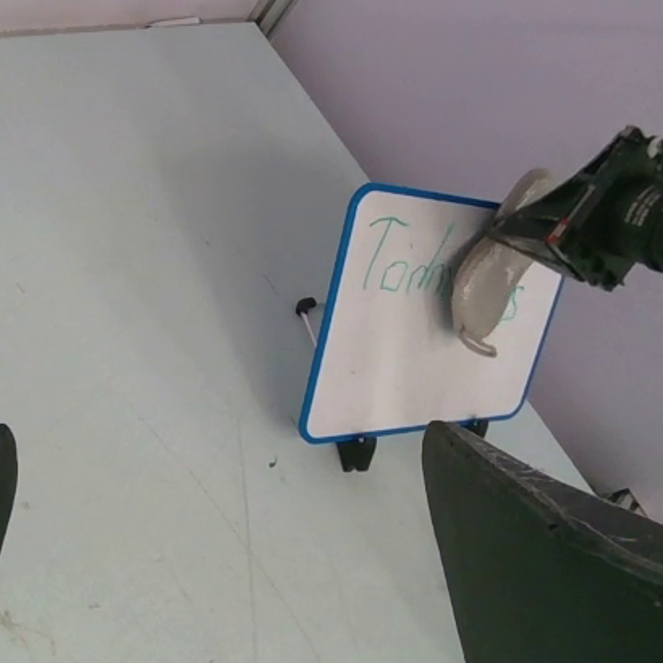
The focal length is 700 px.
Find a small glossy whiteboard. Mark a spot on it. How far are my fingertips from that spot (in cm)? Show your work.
Where the fingertips would meet: pixel (217, 435), depth ≈ 14.9 cm
Small glossy whiteboard: pixel (398, 379), depth ≈ 59.3 cm
Ahead = object depth - fingertip depth = 59.3 - 14.9 = 44.4 cm
Right of the fingertips ≈ 14.7 cm
Down from the fingertips ≈ 0.5 cm
Total distance = √(ahead² + right² + down²) = √(44.4² + 14.7² + 0.5²) = 46.8 cm
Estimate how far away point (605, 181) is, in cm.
47.0
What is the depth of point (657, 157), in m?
0.475
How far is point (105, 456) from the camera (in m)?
0.492
